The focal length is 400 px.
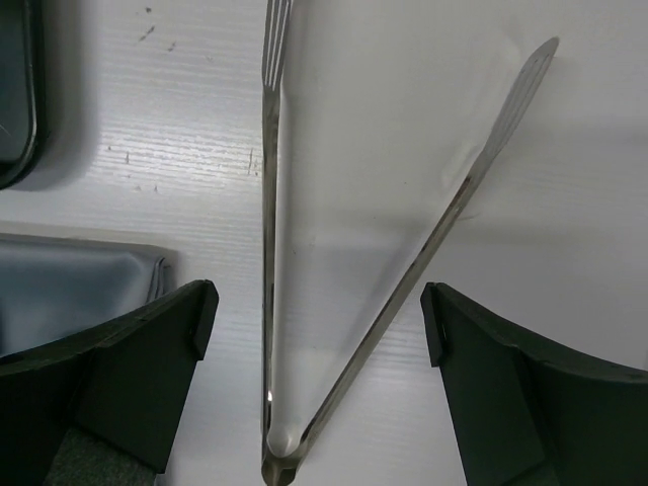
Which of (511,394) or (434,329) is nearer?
(511,394)

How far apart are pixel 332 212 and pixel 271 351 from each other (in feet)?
0.30

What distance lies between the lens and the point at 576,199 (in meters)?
0.21

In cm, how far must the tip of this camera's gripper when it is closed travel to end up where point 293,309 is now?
8.5

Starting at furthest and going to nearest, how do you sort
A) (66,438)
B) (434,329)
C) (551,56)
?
1. (551,56)
2. (434,329)
3. (66,438)

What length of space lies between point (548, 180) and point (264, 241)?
0.513ft

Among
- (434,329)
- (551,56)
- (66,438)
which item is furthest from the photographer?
(551,56)

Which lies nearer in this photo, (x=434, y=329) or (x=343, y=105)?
(x=434, y=329)

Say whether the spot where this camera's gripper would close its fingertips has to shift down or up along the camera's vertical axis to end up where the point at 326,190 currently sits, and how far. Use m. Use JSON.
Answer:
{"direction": "up", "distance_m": 0.046}

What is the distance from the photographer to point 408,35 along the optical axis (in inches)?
7.87

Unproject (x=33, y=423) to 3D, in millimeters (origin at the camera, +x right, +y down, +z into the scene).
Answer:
(-50, 30, 65)

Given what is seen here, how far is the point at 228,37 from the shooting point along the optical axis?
0.672 feet

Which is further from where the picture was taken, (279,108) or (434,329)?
(279,108)

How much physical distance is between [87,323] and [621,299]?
308 millimetres

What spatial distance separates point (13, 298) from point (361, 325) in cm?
20.4

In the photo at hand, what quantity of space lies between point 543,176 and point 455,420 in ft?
0.48

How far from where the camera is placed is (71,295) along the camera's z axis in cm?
22.9

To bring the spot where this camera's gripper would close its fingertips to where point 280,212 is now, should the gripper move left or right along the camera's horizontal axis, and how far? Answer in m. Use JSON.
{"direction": "left", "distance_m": 0.023}

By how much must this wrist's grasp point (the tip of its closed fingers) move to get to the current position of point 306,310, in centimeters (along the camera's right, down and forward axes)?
(-1.0, 2.1, 8.1)

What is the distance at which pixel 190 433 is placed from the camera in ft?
0.82

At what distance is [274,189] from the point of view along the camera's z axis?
0.22m

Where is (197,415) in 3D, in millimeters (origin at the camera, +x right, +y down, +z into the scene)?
(-84, 110, 247)

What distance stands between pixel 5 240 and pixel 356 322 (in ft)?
0.67

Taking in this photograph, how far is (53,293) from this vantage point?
0.750 feet

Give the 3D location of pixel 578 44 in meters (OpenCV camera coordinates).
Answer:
(0.123, -0.098, 0.196)

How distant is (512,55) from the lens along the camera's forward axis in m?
0.20

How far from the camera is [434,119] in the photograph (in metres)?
0.21
